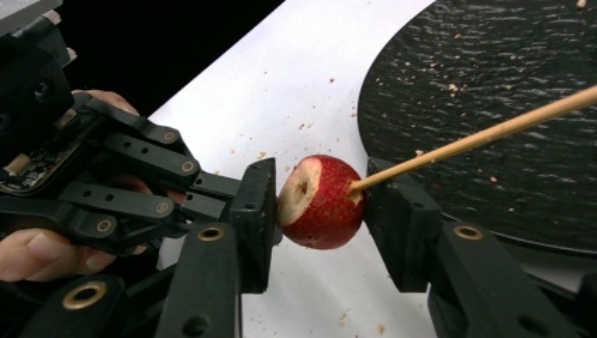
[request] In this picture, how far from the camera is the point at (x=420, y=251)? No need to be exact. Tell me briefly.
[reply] Depth: 74 millimetres.
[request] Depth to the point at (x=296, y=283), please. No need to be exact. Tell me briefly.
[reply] Somewhere near 171 millimetres.
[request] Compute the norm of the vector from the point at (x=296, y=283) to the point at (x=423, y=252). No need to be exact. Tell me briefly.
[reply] ~111 millimetres
